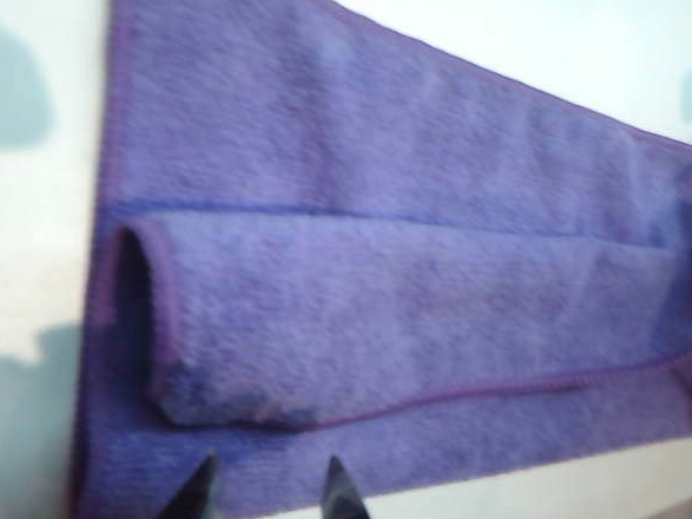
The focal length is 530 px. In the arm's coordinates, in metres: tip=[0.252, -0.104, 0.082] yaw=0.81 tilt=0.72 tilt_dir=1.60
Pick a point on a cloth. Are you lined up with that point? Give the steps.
Cloth: at (375, 254)
Spot straight below the gripper: (193, 410)
Offset right in the picture ≈ 0.051 m
Offset up in the picture ≈ 0.040 m
Picture right, in the arm's axes = (cos(yaw), sin(yaw)) = (cos(0.81), sin(0.81)) = (0.689, 0.724)
Picture up, in the arm's axes = (-sin(yaw), cos(yaw)) = (-0.724, 0.689)
Move = offset right * picture right + offset up * picture up = 0.051 * (0.689, 0.724) + 0.040 * (-0.724, 0.689) = (0.006, 0.064) m
Target = tip + move = (0.252, -0.104) + (0.006, 0.064) = (0.258, -0.040) m
Distance to move = sqrt(0.006^2 + 0.064^2) = 0.064 m
Lined up (within 0.02 m)? 0.064 >= 0.02, so no
